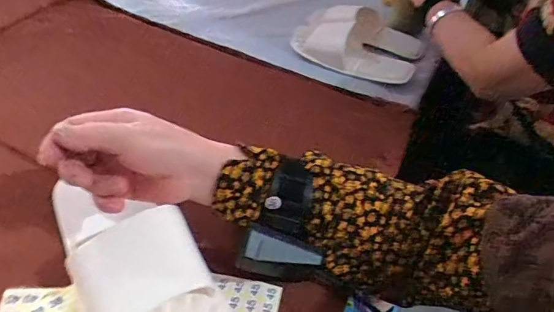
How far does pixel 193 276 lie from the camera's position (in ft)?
1.06

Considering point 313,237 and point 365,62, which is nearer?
point 313,237

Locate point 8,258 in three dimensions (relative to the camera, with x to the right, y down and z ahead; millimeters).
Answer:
(-236, 90, 369)

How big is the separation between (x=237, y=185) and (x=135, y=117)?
0.318ft

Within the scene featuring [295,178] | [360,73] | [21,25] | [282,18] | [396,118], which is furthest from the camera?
[282,18]

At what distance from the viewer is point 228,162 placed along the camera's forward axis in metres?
0.34

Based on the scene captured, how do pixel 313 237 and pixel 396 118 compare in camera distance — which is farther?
pixel 396 118

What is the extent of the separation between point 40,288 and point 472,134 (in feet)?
2.23

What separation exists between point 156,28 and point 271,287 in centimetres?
45.1

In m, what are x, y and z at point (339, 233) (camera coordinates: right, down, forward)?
(0.053, 0.065, 0.357)

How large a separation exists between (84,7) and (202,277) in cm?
52.3

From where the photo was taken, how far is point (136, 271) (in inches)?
12.47

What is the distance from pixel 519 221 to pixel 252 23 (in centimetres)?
68.6

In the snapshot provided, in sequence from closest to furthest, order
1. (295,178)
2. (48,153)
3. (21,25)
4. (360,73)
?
(48,153) → (295,178) → (21,25) → (360,73)

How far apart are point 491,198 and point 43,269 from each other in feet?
1.24

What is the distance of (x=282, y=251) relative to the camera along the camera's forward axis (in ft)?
1.11

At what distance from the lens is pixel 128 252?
0.32m

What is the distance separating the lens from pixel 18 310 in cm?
33.4

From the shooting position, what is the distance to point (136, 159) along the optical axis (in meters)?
0.32

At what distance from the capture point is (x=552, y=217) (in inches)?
11.14

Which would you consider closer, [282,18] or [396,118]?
[396,118]

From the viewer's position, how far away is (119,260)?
320 millimetres

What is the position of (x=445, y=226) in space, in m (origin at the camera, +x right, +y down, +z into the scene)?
(0.132, 0.055, 0.329)
